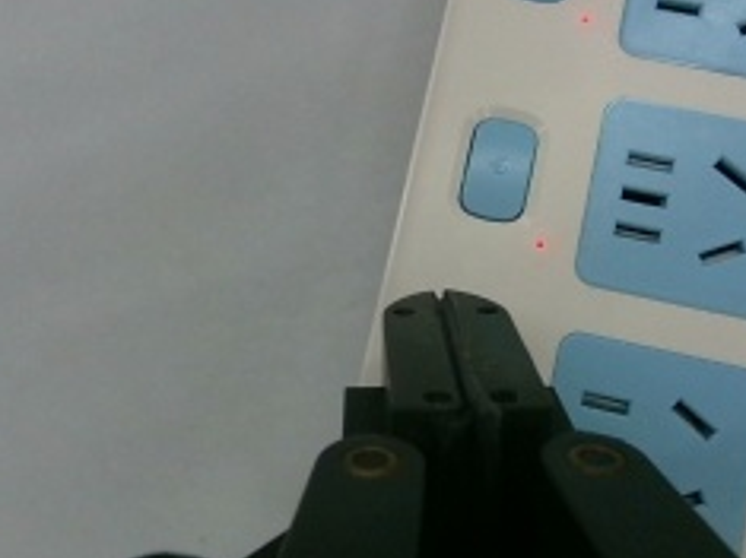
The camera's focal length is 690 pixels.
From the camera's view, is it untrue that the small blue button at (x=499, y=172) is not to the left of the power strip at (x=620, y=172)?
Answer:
yes
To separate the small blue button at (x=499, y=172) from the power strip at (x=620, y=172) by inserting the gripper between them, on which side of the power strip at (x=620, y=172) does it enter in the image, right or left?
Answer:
left
